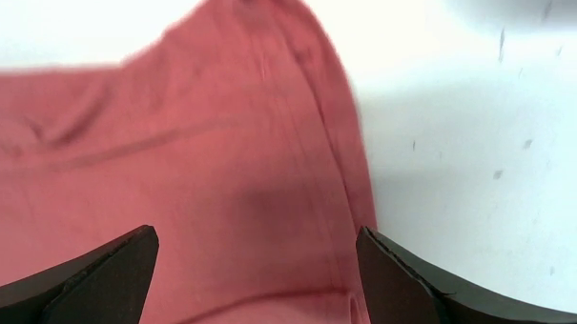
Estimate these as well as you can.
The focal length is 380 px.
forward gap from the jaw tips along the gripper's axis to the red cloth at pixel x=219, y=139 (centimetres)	8.2
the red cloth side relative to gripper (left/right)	left
